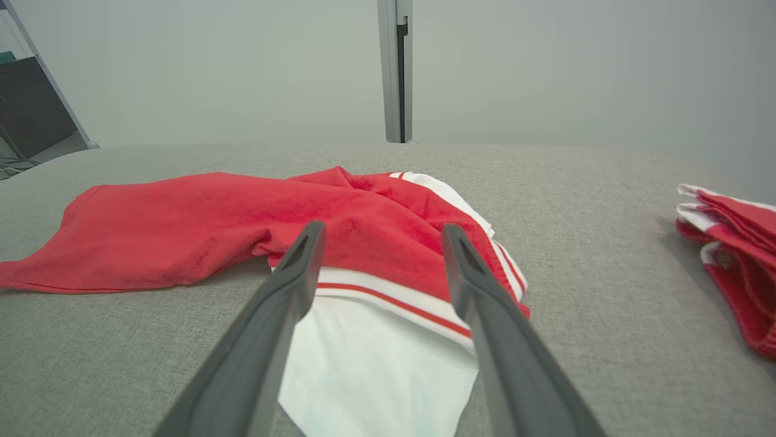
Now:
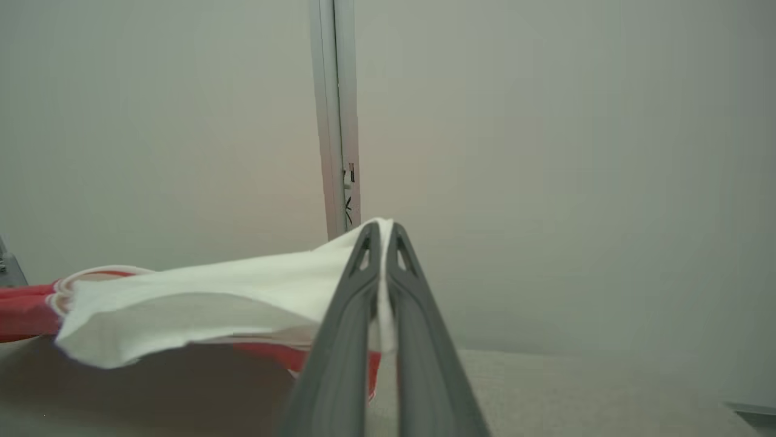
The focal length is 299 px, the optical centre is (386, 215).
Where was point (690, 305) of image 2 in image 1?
[700, 134]
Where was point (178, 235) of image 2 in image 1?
[253, 96]
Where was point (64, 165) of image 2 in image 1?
[141, 38]
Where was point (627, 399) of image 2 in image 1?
[637, 151]
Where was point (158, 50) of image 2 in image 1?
out of view
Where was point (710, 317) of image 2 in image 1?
[716, 146]
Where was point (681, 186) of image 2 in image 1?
[705, 17]
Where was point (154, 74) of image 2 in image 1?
out of view
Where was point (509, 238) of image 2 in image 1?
[548, 76]
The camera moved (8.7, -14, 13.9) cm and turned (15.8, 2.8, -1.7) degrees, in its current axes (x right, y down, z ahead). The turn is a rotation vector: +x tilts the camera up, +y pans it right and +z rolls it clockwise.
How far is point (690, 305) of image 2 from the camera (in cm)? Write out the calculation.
Match in image 1: (700, 134)
Lens distortion: too large to triangulate
Estimated depth ~ 50.8 cm
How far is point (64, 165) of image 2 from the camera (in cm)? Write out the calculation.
Match in image 1: (141, 38)
Lens distortion: too large to triangulate
Estimated depth ~ 62.7 cm
